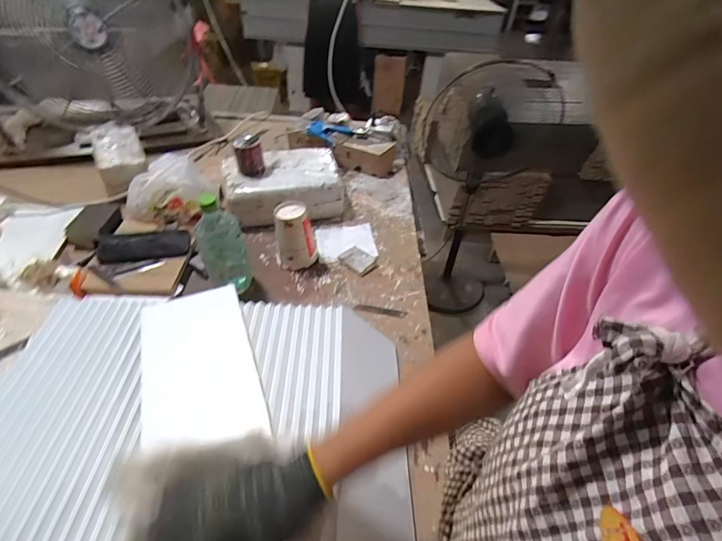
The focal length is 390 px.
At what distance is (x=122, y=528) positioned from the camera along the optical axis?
0.357 meters

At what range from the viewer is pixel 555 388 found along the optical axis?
9.55 inches

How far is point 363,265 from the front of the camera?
0.818 meters

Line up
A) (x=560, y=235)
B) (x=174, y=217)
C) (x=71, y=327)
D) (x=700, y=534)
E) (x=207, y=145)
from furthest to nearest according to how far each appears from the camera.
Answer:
(x=560, y=235) → (x=207, y=145) → (x=174, y=217) → (x=71, y=327) → (x=700, y=534)

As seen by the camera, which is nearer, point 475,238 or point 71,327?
point 71,327

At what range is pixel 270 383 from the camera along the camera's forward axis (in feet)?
1.614

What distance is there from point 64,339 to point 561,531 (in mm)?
632

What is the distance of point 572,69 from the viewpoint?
6.835 feet

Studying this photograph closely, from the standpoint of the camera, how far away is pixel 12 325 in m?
0.573

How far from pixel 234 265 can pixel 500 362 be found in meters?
0.530

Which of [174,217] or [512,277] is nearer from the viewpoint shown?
[174,217]

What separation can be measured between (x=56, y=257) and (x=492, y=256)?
1.785 meters

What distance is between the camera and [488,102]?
117.7 cm

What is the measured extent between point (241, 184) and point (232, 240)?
8.61 inches

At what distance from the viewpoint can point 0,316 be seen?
0.581 m

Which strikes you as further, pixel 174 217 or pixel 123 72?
pixel 123 72

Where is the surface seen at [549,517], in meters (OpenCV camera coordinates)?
(0.095, 0.124, 0.198)

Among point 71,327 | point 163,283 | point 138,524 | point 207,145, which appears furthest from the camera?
point 207,145

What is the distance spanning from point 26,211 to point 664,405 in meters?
1.153

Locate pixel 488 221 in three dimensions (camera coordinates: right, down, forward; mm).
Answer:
(653, -253, 2012)

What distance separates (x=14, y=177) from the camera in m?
1.032

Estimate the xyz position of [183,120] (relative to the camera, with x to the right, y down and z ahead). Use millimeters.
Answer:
(-590, -500, 1303)

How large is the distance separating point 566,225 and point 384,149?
145.8 centimetres
